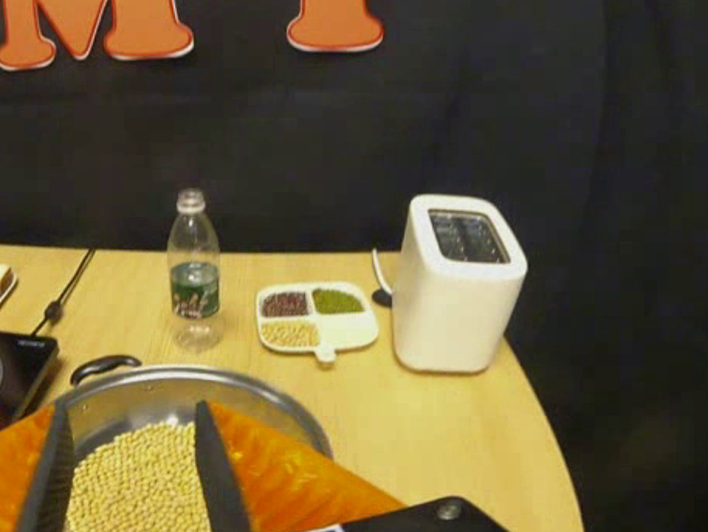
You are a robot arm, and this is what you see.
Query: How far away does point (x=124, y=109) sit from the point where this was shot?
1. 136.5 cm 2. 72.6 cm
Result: 2. 72.6 cm
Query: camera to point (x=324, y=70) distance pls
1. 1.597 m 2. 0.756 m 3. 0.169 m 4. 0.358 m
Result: 2. 0.756 m
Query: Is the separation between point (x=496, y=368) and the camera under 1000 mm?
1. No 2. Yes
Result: 2. Yes
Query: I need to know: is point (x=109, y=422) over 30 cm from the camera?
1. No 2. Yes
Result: 2. Yes
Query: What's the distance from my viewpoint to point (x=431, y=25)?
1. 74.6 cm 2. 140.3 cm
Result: 1. 74.6 cm
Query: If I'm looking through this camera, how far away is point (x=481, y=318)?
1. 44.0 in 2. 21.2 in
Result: 2. 21.2 in
